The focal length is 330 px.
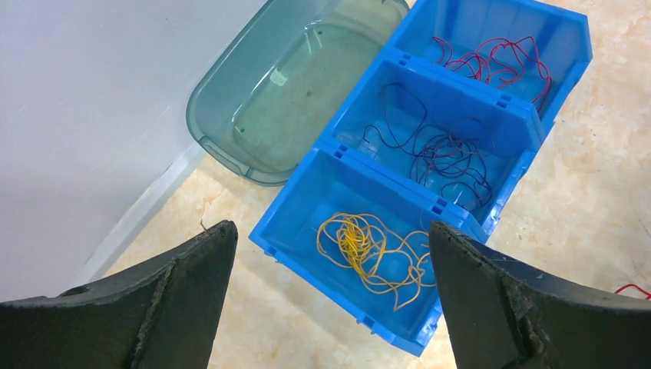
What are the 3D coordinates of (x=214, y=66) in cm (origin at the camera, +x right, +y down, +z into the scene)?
(-19.1, -19.3, 54.1)

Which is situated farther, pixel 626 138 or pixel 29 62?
pixel 626 138

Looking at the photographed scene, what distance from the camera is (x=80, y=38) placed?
377mm

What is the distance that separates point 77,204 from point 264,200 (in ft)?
0.904

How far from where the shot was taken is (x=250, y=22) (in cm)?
55.5

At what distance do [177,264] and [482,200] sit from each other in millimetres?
449

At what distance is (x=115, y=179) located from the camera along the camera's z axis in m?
0.518

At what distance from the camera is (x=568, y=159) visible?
46.5 cm

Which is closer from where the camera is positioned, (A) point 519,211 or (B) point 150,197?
(A) point 519,211

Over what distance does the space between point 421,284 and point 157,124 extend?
46.6 cm

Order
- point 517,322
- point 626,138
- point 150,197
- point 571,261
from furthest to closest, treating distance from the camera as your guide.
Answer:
1. point 150,197
2. point 626,138
3. point 571,261
4. point 517,322

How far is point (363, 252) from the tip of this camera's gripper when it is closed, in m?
0.336

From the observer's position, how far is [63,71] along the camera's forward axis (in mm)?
382

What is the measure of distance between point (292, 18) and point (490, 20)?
33.3cm

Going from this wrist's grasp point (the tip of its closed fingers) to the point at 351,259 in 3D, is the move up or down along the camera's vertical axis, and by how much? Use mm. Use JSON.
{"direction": "down", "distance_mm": 86}

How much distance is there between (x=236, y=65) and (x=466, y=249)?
1.792 ft

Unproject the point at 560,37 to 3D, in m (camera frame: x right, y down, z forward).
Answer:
(0.306, -0.196, 0.436)

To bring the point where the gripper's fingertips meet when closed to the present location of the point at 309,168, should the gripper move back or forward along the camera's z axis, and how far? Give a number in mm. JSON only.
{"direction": "forward", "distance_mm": 275}

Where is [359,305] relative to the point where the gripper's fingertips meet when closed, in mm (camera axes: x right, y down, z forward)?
(33, 118, 228)

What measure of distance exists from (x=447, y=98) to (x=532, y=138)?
115 millimetres

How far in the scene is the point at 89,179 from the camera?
1.586ft

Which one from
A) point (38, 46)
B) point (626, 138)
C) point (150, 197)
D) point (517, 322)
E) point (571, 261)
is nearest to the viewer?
point (517, 322)

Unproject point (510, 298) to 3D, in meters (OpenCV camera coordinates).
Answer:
(0.043, 0.028, 0.079)

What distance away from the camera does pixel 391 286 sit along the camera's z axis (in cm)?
45.0

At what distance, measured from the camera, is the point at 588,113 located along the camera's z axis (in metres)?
0.479

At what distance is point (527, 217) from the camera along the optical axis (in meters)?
0.452

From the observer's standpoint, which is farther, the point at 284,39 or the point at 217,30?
the point at 284,39
